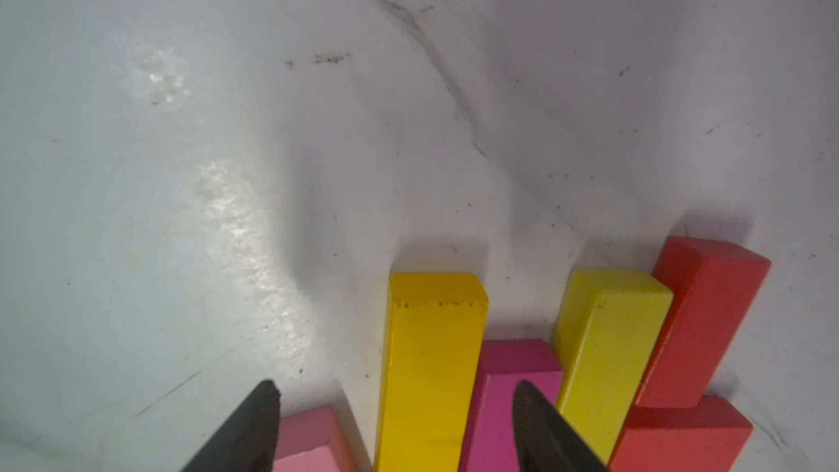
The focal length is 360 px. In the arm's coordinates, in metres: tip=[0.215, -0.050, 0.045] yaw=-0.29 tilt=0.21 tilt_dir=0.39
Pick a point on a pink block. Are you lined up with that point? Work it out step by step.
Pink block: pixel (513, 361)
Where the gripper would land: (392, 356)
Offset right in the picture ≈ 0.043 m
Offset up in the picture ≈ -0.010 m
Picture right, in the arm's axes = (cos(yaw), sin(yaw)) = (cos(-0.29), sin(-0.29)) = (0.958, -0.286)
Picture up, in the arm's axes = (-sin(yaw), cos(yaw)) = (0.286, 0.958)
Move = offset right · picture right + offset up · picture up = 0.043 · (0.958, -0.286) + (-0.010) · (0.286, 0.958) = (0.038, -0.022) m
New position = tip + move = (0.215, -0.050) + (0.038, -0.022) = (0.253, -0.072) m
Length of the move = √(0.038² + (-0.022)²) = 0.044 m
Lined up (within 0.02 m)? 0.044 ≥ 0.02, so no
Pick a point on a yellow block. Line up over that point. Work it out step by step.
Yellow block: pixel (438, 305)
Where the gripper would land: (392, 356)
Offset right in the picture ≈ 0.014 m
Offset up in the picture ≈ 0.017 m
Picture right, in the arm's axes = (cos(yaw), sin(yaw)) = (cos(-0.29), sin(-0.29)) = (0.958, -0.286)
Picture up, in the arm's axes = (-sin(yaw), cos(yaw)) = (0.286, 0.958)
Move = offset right · picture right + offset up · picture up = 0.014 · (0.958, -0.286) + 0.017 · (0.286, 0.958) = (0.018, 0.012) m
New position = tip + move = (0.215, -0.050) + (0.018, 0.012) = (0.233, -0.038) m
Length of the move = √(0.018² + 0.012²) = 0.022 m
Lined up before the move (within 0.02 m)? 0.022 ≥ 0.02, so no
